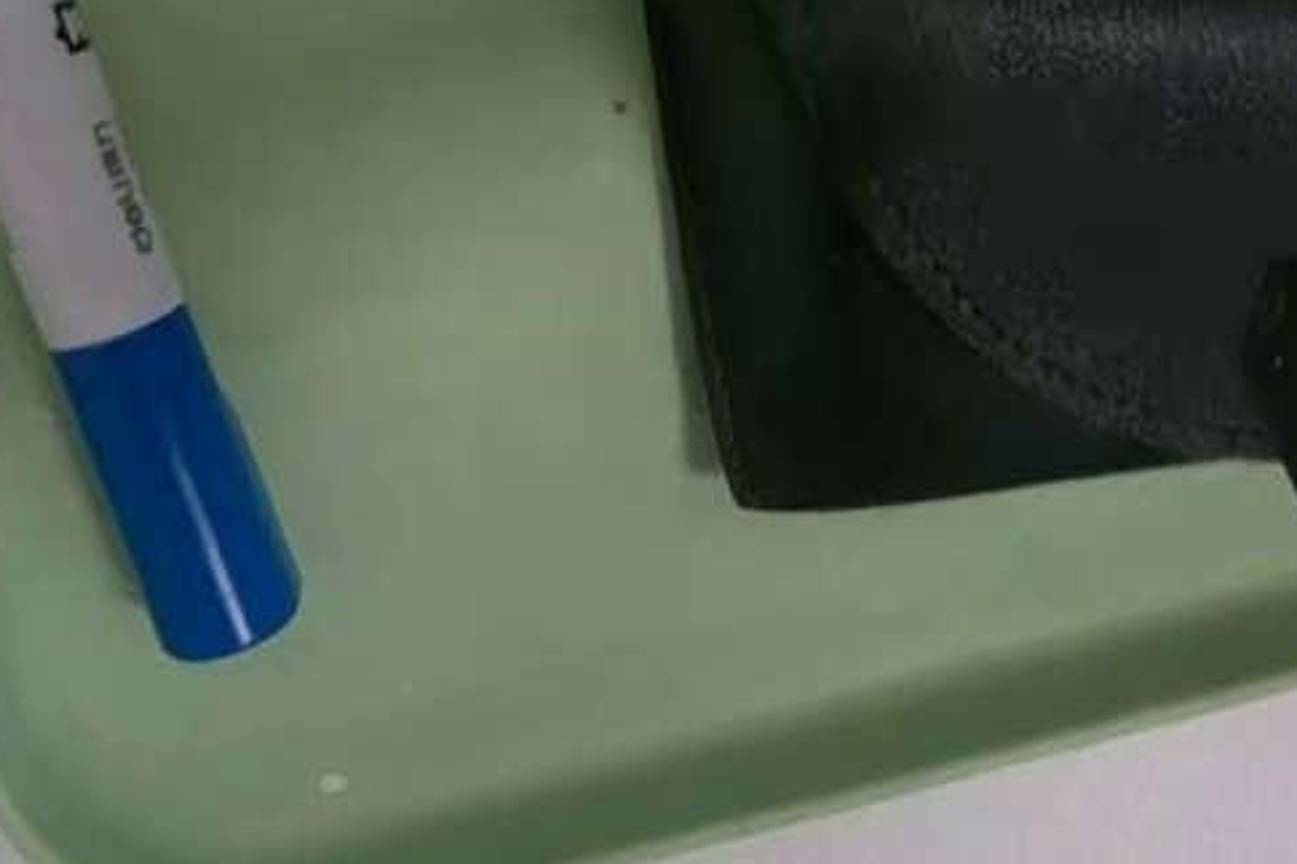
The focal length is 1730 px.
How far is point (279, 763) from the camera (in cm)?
21.1
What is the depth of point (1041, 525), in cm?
21.3
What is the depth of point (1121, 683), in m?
0.217
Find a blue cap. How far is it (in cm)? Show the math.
Position in the image: (148, 405)
Edge pixels: (123, 338), (245, 649)
Apparent size = sqrt((245 - 123)**2 + (649 - 338)**2) = 334 px
True size ~ 3.7 cm
Distance from the camera = focal length * true size / apparent size = 1730 * 3.7 / 334 = 19.2 cm
